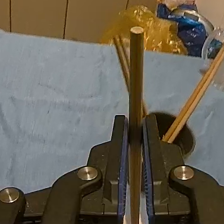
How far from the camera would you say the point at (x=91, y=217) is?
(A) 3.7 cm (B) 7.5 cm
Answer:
B
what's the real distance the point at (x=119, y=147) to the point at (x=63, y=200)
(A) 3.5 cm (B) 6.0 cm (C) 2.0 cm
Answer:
A
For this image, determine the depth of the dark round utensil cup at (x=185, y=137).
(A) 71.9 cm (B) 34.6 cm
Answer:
B
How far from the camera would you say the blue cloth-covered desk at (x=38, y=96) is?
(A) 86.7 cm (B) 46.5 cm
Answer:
B
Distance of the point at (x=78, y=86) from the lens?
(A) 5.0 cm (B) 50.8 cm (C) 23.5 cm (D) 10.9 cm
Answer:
B
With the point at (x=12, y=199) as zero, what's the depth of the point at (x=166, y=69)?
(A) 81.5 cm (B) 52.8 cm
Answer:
B
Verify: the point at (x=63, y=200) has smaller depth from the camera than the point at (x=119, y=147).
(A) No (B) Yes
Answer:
B
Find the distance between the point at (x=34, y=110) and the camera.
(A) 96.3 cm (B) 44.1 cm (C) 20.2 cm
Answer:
B
